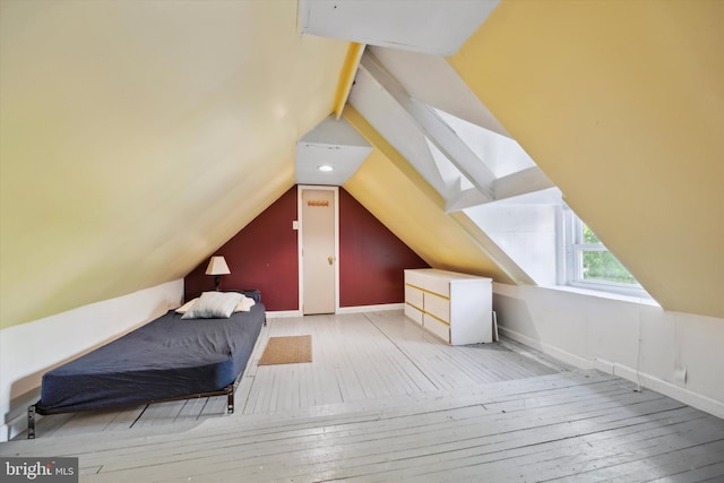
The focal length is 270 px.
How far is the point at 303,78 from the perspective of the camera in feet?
5.55

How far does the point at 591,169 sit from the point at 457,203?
1279mm

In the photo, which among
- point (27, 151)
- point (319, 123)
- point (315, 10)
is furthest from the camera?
point (319, 123)

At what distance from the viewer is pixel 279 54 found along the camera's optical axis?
4.36ft

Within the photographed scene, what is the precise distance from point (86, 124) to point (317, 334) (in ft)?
10.5

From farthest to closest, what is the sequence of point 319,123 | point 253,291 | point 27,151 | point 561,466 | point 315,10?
point 253,291
point 319,123
point 561,466
point 315,10
point 27,151

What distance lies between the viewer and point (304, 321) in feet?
13.8

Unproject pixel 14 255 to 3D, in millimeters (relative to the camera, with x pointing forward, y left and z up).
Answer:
(1146, 1470, -57)

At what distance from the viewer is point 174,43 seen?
2.86ft

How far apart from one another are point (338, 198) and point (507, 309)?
3.01 metres

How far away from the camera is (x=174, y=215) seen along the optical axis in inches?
80.4

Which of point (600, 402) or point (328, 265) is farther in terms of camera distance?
point (328, 265)

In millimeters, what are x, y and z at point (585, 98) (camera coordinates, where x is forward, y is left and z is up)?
(1144, -942, 601)

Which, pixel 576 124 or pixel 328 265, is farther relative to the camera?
pixel 328 265

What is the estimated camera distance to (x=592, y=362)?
236 cm

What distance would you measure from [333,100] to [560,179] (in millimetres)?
1813

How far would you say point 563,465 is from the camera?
1.25 m

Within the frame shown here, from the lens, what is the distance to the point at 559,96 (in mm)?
1204

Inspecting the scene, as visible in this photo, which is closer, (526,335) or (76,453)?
(76,453)

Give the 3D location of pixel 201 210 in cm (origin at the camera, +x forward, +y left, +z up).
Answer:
(237, 140, 27)

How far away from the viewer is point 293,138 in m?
2.49

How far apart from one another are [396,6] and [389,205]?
9.21 feet

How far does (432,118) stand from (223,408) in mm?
2706
